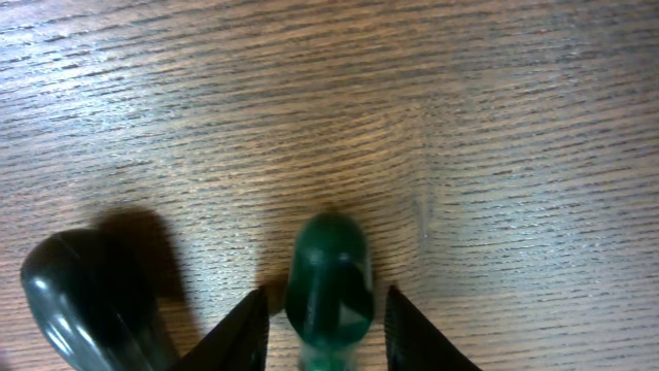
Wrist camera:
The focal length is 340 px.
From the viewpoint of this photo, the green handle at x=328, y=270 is 7.8 centimeters away.
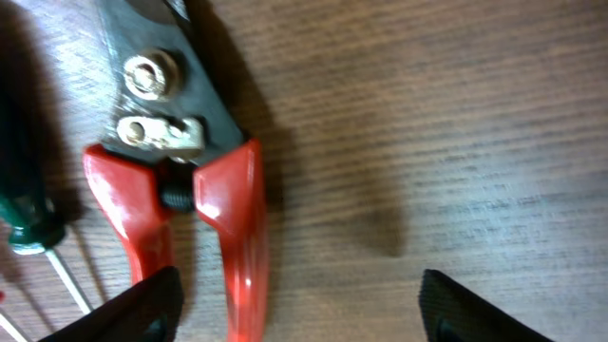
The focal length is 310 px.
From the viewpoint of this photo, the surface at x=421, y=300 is 9.4 centimeters away.
